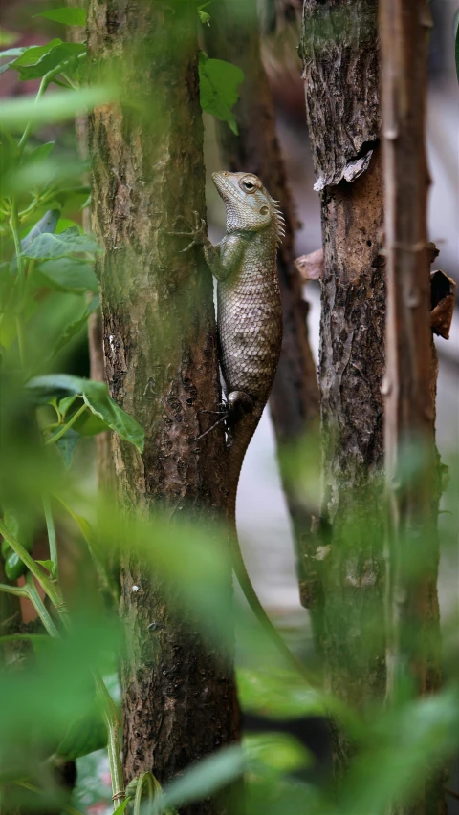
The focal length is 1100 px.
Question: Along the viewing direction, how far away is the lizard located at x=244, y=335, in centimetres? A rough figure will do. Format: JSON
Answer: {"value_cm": 44}

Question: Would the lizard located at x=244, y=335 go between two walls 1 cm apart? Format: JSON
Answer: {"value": false}

